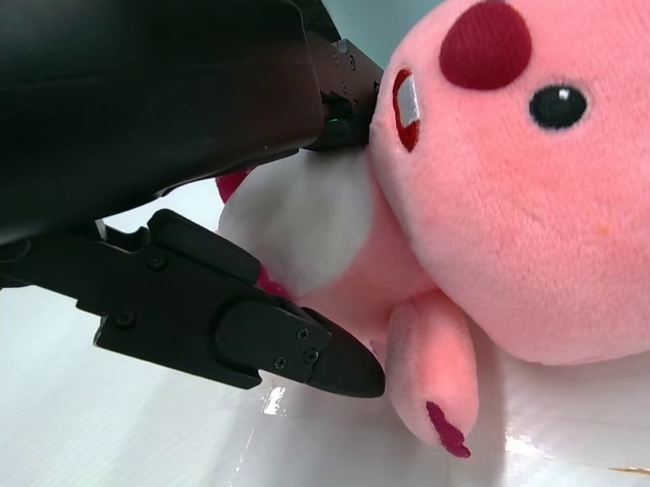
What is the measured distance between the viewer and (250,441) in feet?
0.547

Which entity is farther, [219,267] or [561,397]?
[561,397]

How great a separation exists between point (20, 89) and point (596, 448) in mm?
154

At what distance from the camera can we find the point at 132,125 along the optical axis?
0.200 feet

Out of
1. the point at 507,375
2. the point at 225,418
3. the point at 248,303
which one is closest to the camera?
the point at 248,303

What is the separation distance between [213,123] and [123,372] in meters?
0.218

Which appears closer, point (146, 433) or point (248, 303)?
point (248, 303)

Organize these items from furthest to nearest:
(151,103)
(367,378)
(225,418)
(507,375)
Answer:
(225,418) > (507,375) > (367,378) > (151,103)

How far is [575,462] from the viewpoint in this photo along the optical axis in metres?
0.114

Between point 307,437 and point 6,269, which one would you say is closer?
point 6,269

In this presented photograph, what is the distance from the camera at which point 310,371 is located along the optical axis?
0.103 metres

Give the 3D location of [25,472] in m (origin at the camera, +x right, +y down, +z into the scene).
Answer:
(-0.164, 0.123, 0.215)

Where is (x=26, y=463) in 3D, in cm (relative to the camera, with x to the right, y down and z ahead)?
(-16.8, 12.1, 22.0)

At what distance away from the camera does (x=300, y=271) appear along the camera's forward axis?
11.9 centimetres

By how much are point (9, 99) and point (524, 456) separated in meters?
0.147

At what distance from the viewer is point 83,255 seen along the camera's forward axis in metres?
0.074

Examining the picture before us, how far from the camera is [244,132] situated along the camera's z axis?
7.3 cm

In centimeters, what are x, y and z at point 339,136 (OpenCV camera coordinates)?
(0.3, -3.1, 11.5)

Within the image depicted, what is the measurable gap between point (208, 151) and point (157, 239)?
2.7 cm

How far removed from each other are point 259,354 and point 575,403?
100 mm

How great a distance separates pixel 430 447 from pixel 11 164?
0.447 feet

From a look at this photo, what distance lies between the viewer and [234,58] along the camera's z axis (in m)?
0.071

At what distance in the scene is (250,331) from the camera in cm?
9.3
